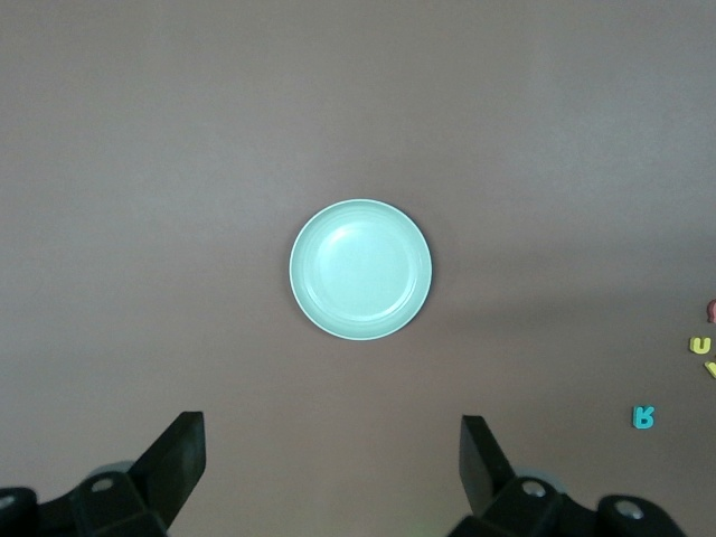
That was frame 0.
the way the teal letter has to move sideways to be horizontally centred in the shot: left.
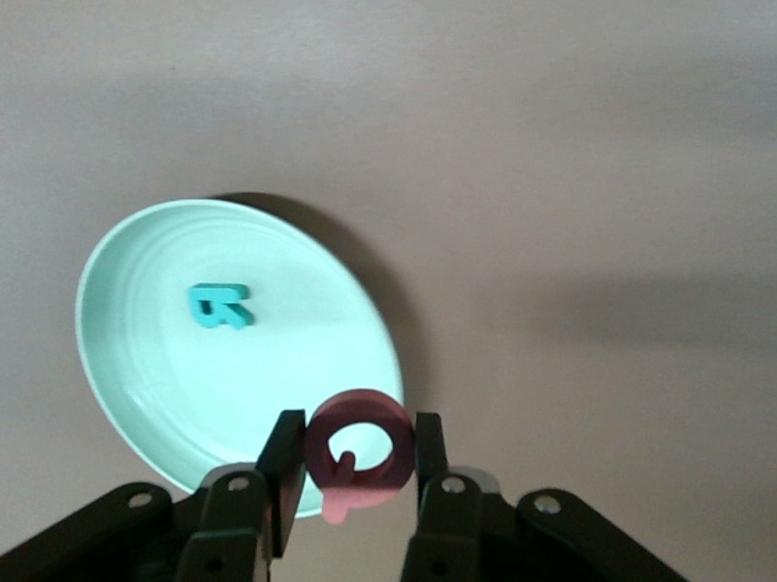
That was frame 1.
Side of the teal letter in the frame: left.
